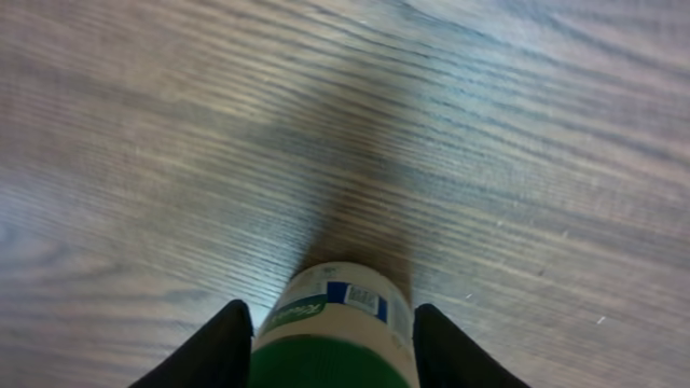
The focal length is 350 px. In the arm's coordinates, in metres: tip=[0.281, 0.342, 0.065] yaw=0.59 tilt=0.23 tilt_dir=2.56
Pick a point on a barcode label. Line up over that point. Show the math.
Barcode label: pixel (360, 298)
Going straight down, the gripper lands at: (356, 233)
Offset right in the image ≈ 0.004 m
Offset up in the image ≈ -0.011 m
Image right, in the arm's axes = (cos(yaw), sin(yaw)) = (cos(0.59), sin(0.59)) = (0.831, 0.556)
Image up, in the arm's axes = (-sin(yaw), cos(yaw)) = (-0.556, 0.831)
Move = offset right × image right + offset up × image up = 0.004 × (0.831, 0.556) + (-0.011) × (-0.556, 0.831) = (0.009, -0.007) m
Goal = tip + move = (0.281, 0.342) + (0.009, -0.007) = (0.290, 0.335) m
Length of the move = √(0.009² + (-0.007)²) = 0.011 m
Lined up before moving (within 0.02 m)? 0.011 < 0.02, so yes
